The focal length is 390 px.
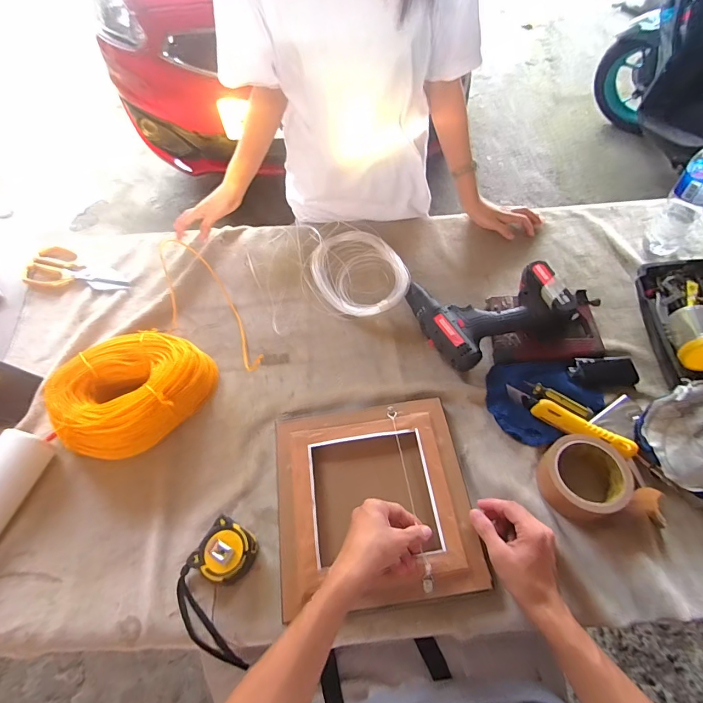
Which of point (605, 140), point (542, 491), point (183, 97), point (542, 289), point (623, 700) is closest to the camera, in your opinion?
point (623, 700)

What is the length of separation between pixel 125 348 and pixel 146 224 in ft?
5.926

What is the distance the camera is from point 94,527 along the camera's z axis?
53.4 centimetres

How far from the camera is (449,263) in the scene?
2.474 feet

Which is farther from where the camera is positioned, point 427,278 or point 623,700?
point 427,278

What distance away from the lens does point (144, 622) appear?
18.49 inches

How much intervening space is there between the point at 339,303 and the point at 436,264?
20.9 centimetres

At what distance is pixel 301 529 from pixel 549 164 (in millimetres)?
2399

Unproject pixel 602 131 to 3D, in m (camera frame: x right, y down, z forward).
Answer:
(1.451, -1.270, 2.247)

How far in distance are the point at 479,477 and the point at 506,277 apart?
383 millimetres

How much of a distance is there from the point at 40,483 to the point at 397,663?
0.550m

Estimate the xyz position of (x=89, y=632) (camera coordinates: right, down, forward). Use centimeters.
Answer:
(-31.9, 34.2, 47.3)

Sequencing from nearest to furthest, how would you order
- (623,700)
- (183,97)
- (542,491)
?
(623,700)
(542,491)
(183,97)

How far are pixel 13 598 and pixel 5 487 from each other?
0.140m

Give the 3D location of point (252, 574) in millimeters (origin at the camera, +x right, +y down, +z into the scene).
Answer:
(-124, 280, 488)

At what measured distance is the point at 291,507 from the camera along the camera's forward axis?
1.689ft

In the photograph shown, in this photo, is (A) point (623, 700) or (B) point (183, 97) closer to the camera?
(A) point (623, 700)

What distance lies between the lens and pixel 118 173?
2.316 meters

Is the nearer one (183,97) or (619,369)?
(619,369)

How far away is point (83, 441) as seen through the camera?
0.542m

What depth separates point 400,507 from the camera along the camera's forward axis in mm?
490

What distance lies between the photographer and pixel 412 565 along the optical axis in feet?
1.508

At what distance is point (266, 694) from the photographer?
1.084 feet
